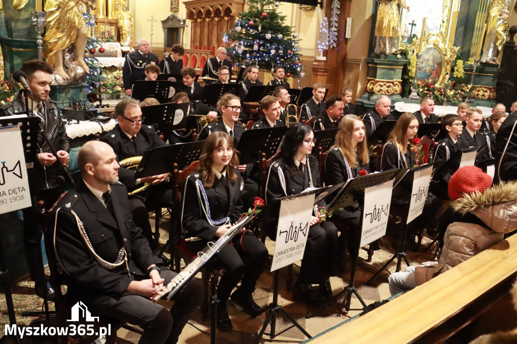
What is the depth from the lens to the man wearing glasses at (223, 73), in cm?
795.3
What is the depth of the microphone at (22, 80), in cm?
307.4
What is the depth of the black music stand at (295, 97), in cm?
804.7
